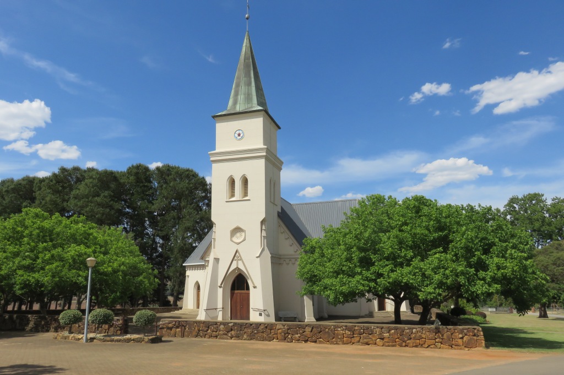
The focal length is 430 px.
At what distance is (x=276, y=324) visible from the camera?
65.1 feet

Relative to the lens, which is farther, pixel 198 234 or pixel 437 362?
pixel 198 234

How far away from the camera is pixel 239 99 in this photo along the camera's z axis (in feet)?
108

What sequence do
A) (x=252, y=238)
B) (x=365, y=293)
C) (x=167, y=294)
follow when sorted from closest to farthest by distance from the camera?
(x=365, y=293), (x=252, y=238), (x=167, y=294)

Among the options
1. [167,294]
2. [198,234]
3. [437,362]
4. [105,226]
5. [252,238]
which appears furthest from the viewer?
[167,294]

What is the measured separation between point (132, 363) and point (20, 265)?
13280 mm

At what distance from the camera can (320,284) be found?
23.0 meters

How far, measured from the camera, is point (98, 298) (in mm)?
27500

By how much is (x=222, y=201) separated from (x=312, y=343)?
14.6 meters

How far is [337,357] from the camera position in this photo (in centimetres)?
1526

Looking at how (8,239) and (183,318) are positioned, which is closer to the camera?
(8,239)

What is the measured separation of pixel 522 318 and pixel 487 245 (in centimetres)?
3033

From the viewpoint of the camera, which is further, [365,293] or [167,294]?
[167,294]

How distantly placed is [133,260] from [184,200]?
84.9 ft

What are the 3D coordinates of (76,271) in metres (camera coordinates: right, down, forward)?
(-11.27, 4.62, 23.62)

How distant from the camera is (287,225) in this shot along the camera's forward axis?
32656 mm

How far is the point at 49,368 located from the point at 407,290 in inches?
606

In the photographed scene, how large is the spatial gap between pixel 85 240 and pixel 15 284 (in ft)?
15.2

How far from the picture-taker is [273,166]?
109 ft

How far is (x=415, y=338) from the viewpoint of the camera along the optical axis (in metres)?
17.5

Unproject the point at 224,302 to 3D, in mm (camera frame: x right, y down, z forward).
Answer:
(-3918, 7798, 29344)

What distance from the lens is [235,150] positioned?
1231 inches

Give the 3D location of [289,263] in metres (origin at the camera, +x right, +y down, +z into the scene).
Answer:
(0.59, 5.65, 32.03)
